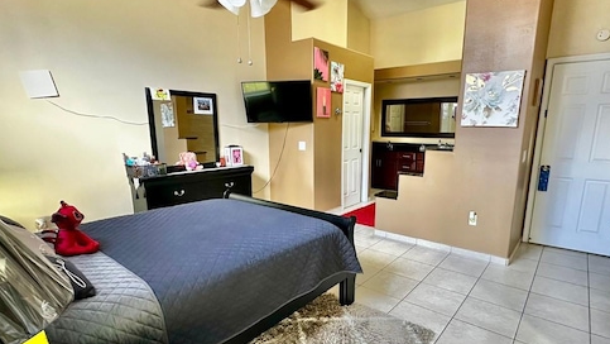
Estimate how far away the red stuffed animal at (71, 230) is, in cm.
176.9
